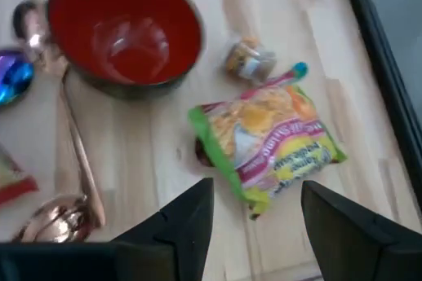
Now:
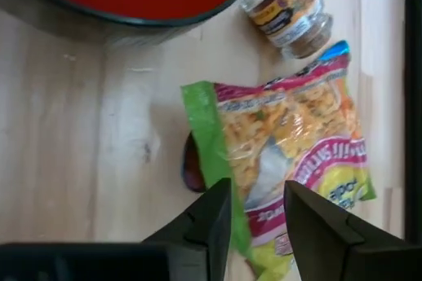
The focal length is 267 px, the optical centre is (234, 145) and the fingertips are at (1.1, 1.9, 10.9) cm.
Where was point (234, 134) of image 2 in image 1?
[217, 127]
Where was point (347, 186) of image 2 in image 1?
[308, 149]
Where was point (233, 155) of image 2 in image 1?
[219, 138]
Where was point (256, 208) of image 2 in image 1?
[240, 165]
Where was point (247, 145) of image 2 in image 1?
[224, 131]
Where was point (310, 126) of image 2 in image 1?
[267, 115]
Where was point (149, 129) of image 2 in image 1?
[178, 140]
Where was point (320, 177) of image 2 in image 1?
[283, 145]
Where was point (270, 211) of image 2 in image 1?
[249, 165]
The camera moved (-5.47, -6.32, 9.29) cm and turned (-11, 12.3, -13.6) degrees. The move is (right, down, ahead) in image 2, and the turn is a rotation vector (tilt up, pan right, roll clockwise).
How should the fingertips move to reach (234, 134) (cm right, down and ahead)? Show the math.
In image 1: (217, 127)
Lens distortion: small
Corrected for the turn = (217, 127) rotated by (11, -12.3, 13.6) degrees = (168, 62)
Parallax in y = 62 − 134 = -72 px
Pixels from centre = 62 − 145 = -83 px
Depth = (focal length × move down − pixels from centre × move ahead) ÷ parallax = (267 × (-6.32) − (-83) × 9.29) ÷ (-72) = (-1687.44 − (-771.07)) ÷ (-72) = -916.37 ÷ (-72) = 12.7 cm
Right of the camera = (x − centre x) × depth ÷ focal length = (234 − 234) × 12.7 ÷ 267 = 0.0 cm
Down from the camera = (y − centre y) × depth ÷ focal length = (134 − 145) × 12.7 ÷ 267 = -0.5 cm
Offset = (right, down, depth) − fingertips = (0.0, -0.5, 12.7) − (1.1, 1.9, 10.9) = (-1.1, -2.4, 1.8) cm
Between the fingers? no
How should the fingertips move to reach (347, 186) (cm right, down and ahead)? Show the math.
In image 1: (308, 149)
Lens distortion: small
Corrected for the turn = (308, 149) rotated by (11, -12.3, 13.6) degrees = (253, 109)
Parallax in x = 253 − 347 = -94 px
Pixels from centre = 253 − 234 = 19 px
Depth = (focal length × move right − pixels from centre × move ahead) ÷ parallax = (267 × (-5.47) − 19 × 9.29) ÷ (-94) = (-1460.49 − 176.51) ÷ (-94) = -1637 ÷ (-94) = 17.4 cm
Right of the camera = (x − centre x) × depth ÷ focal length = (347 − 234) × 17.4 ÷ 267 = 7.4 cm
Down from the camera = (y − centre y) × depth ÷ focal length = (186 − 145) × 17.4 ÷ 267 = 2.7 cm
Offset = (right, down, depth) − fingertips = (7.4, 2.7, 17.4) − (1.1, 1.9, 10.9) = (6.3, 0.8, 6.5) cm
Between the fingers? no
